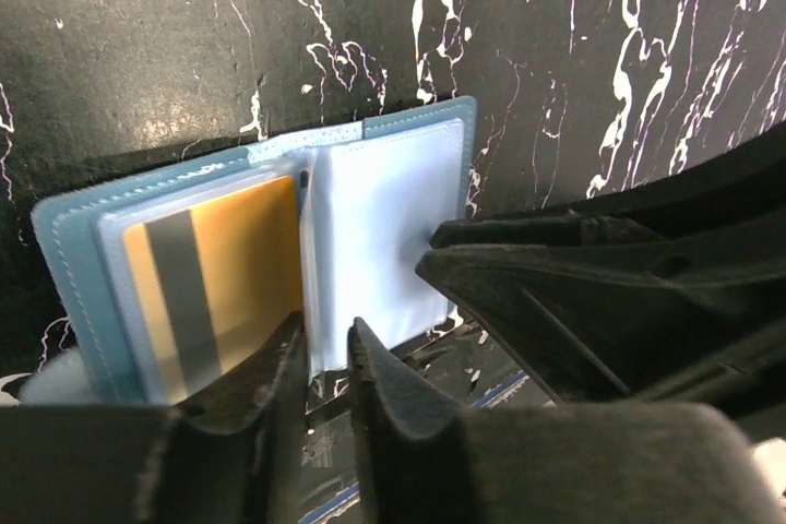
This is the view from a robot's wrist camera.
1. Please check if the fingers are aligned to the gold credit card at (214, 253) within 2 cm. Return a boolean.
false
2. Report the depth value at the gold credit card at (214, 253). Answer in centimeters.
15
